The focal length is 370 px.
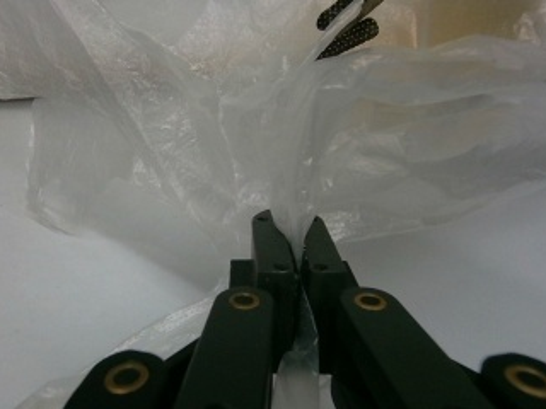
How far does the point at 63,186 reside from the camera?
0.167 meters

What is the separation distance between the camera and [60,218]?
0.163 metres

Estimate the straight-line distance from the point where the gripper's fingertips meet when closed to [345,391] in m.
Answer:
0.053

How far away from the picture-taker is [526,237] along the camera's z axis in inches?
6.91

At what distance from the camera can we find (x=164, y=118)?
7.22 inches

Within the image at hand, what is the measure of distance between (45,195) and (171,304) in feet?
0.269

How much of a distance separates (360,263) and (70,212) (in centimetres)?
13.2

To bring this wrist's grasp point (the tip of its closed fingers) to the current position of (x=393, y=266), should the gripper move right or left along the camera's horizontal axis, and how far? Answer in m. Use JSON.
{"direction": "right", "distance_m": 0.051}

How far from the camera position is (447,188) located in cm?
17.8

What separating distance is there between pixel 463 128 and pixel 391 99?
0.037 metres

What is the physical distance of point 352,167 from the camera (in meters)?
0.172

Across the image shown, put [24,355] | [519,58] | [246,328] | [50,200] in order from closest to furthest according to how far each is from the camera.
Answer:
[246,328], [24,355], [50,200], [519,58]

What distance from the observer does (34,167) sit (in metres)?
0.171

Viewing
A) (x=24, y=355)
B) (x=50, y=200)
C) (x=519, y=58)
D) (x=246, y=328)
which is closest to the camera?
(x=246, y=328)

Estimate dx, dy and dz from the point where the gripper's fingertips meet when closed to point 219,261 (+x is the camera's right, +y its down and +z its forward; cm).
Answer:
(-2.4, 1.8, 4.5)

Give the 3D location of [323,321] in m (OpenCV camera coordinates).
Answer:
(0.010, 0.025, 0.079)

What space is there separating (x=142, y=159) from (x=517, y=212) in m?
0.182

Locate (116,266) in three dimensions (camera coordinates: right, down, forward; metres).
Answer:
(-0.067, 0.027, 0.154)

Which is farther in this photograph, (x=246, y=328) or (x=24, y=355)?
(x=24, y=355)

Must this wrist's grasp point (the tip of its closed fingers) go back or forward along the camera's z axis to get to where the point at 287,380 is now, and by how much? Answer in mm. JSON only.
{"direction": "back", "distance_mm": 35}

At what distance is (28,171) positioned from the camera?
171mm

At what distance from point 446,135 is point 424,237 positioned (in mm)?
50

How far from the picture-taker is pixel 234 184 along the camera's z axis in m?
0.165

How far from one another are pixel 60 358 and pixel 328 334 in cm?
11.4

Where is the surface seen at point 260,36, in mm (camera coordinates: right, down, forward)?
(-8, -97, 213)

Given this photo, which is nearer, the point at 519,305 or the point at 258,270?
the point at 258,270

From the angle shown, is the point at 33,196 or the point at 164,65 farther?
the point at 164,65
